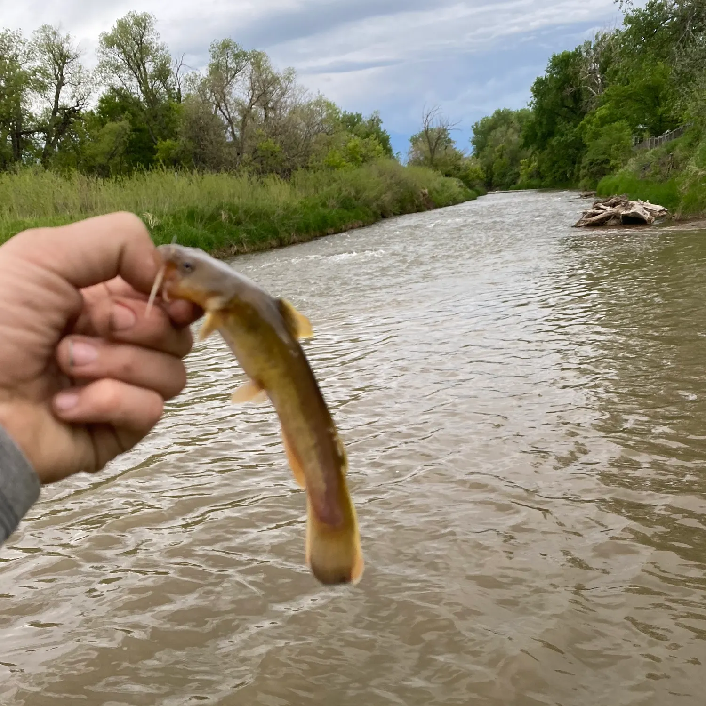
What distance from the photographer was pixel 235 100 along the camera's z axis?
1609 inches

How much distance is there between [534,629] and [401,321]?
6.54 metres

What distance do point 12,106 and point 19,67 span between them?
8.46ft

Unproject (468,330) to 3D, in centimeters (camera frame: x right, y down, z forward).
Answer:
(147, -28, 820)

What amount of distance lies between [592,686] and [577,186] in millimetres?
66763

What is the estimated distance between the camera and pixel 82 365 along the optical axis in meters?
1.49

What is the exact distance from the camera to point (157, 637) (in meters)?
2.89

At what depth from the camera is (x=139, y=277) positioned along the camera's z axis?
4.90ft

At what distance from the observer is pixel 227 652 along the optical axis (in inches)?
109

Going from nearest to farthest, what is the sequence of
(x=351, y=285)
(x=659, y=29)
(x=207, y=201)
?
1. (x=351, y=285)
2. (x=207, y=201)
3. (x=659, y=29)

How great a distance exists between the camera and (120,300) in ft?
5.05

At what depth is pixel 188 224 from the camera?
2100 centimetres

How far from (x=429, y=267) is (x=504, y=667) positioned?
40.3ft

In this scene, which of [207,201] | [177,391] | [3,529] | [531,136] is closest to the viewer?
[3,529]

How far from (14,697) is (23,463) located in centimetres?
172

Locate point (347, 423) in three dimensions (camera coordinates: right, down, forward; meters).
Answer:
(-0.05, 0.59, 5.43)

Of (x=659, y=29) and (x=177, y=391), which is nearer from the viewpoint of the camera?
(x=177, y=391)

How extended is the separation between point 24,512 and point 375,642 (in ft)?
6.01

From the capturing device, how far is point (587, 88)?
229 ft

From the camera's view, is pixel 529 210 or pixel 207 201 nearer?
pixel 207 201

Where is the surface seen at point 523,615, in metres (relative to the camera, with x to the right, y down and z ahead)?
(0.77, 1.19, 2.92)

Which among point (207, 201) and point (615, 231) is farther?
point (207, 201)

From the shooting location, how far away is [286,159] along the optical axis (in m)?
41.7
